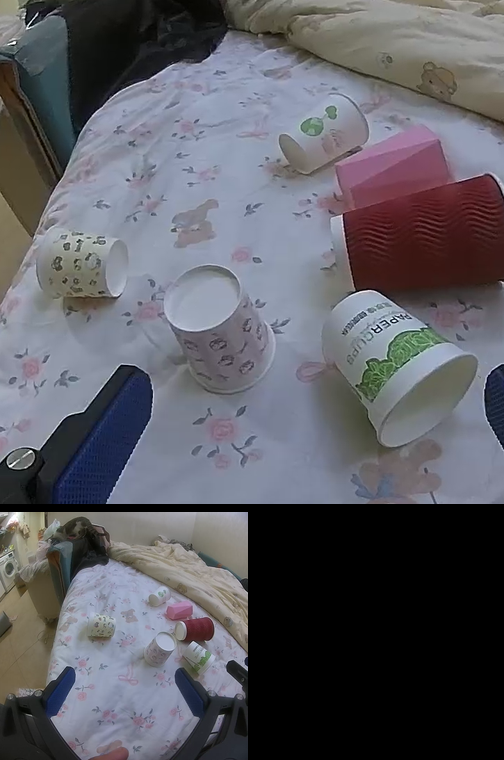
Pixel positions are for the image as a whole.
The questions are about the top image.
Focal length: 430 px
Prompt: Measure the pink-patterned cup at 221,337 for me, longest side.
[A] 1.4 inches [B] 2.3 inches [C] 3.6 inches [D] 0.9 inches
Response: C

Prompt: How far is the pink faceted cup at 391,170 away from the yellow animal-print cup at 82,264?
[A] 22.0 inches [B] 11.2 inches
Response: B

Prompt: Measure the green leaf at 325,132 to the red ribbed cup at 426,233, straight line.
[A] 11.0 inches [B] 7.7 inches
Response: B

